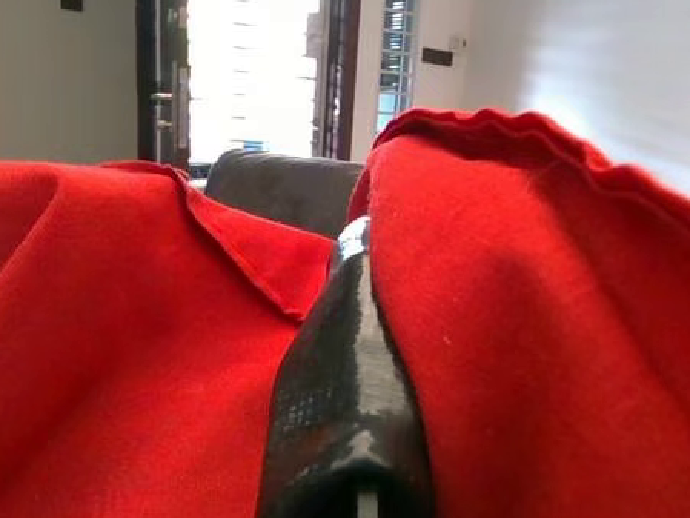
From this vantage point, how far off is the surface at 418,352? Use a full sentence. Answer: From the viewpoint of this photo, the surface at 418,352 is 6.2 centimetres away.
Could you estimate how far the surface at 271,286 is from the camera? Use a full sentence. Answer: The surface at 271,286 is at a depth of 10.6 centimetres.
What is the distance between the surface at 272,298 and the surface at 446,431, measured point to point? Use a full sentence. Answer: As the crow flies, the surface at 272,298 to the surface at 446,431 is 4.9 centimetres.
